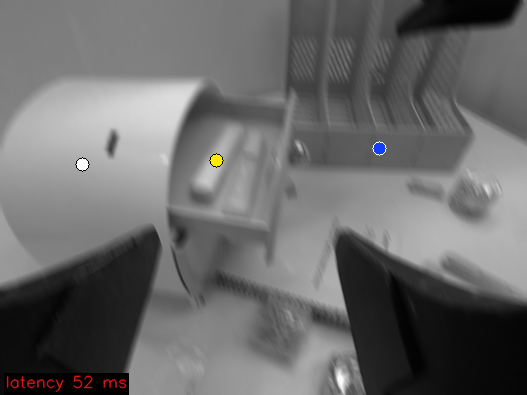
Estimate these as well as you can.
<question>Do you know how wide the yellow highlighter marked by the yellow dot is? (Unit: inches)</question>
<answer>~0.8 inches</answer>
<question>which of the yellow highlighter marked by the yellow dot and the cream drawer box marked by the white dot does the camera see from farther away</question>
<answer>the yellow highlighter</answer>
